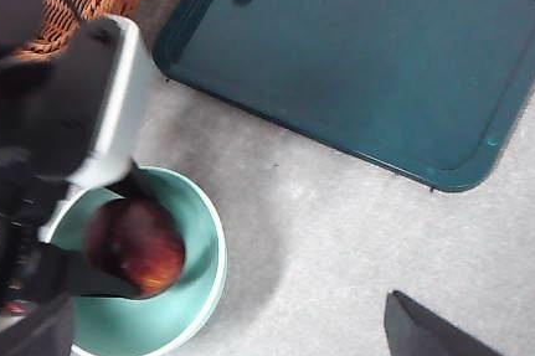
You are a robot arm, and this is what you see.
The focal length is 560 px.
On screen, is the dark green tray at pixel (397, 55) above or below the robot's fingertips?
Above.
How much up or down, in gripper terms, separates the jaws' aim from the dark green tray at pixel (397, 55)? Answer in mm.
Up 9 mm.
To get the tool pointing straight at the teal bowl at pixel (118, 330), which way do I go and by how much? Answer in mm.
Left 68 mm, down 138 mm.
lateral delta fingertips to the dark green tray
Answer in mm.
Right 118 mm.
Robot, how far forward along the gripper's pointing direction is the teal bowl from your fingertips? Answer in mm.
179 mm.
